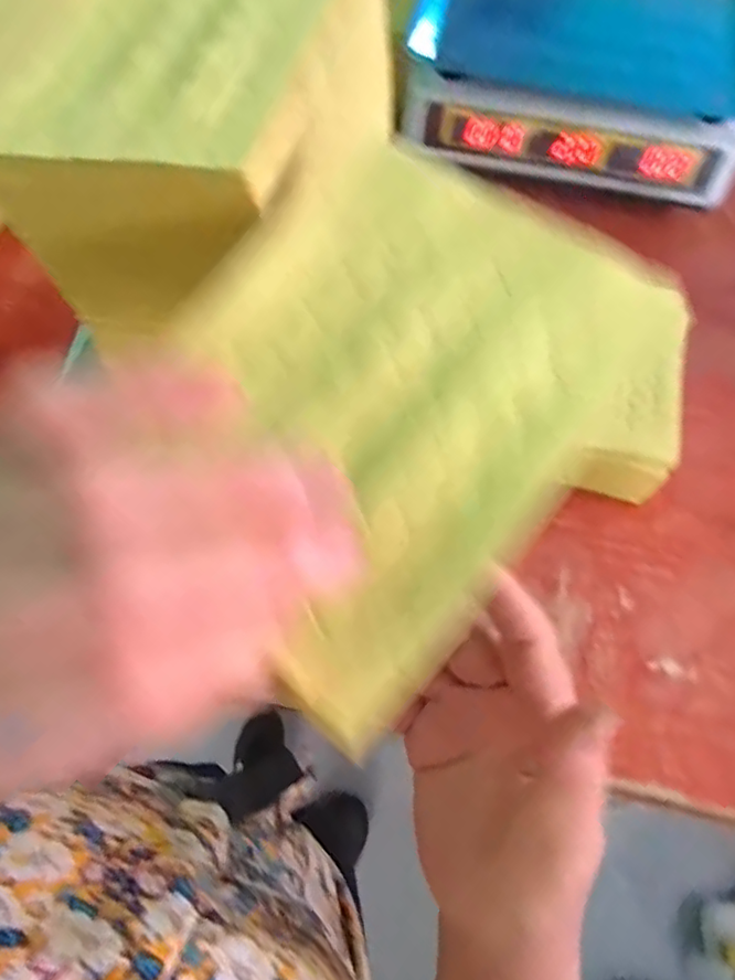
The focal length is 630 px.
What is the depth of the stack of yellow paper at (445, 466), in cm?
18.1
